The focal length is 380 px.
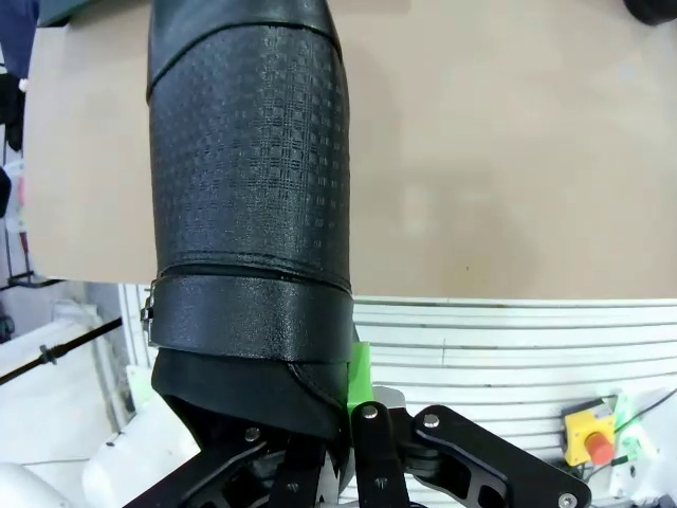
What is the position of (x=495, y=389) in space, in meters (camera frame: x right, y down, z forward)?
(0.224, 0.188, 0.507)

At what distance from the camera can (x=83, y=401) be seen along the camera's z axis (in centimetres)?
145.5

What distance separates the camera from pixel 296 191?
0.10 metres

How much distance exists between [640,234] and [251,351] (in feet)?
1.30

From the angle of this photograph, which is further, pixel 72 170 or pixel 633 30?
pixel 72 170

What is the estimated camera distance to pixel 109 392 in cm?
161.8

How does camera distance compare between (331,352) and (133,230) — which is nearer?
(331,352)

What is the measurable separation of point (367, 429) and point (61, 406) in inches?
73.72

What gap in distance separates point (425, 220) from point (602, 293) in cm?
20.3

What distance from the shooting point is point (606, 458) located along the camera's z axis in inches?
15.22

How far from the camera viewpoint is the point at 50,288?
5.230ft

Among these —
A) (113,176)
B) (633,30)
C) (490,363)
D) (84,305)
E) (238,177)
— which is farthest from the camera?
(84,305)

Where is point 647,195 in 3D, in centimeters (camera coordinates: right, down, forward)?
(31.4, -6.7, 30.0)

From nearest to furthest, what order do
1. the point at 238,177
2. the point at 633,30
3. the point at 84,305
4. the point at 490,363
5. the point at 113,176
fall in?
1. the point at 238,177
2. the point at 633,30
3. the point at 113,176
4. the point at 490,363
5. the point at 84,305

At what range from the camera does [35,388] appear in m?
1.19

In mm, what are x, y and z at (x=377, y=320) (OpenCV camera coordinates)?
(48, 81, 516)

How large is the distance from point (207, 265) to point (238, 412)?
39 mm

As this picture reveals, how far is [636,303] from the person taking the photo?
446 millimetres

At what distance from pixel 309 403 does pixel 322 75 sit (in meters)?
0.09

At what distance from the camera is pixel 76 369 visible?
1440 millimetres

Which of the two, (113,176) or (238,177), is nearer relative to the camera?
(238,177)

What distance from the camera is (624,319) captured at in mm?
453

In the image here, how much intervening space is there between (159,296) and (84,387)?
1.90 meters
